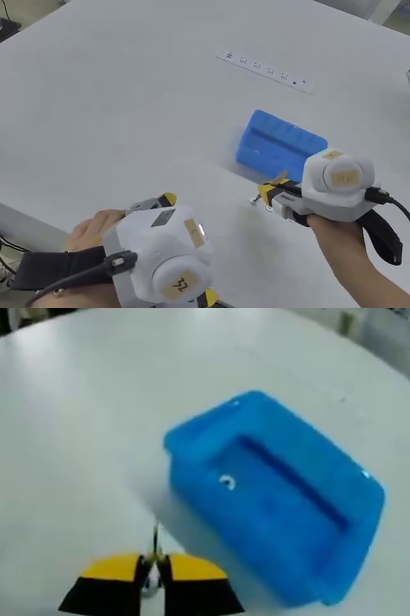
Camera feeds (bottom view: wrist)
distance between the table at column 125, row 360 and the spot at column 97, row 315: 12 inches
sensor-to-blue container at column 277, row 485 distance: 9 inches
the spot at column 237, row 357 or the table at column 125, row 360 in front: the table at column 125, row 360
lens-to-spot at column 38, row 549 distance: 6 inches
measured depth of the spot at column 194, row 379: 13 inches
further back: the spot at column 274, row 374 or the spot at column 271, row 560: the spot at column 274, row 374
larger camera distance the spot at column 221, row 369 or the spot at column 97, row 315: the spot at column 97, row 315
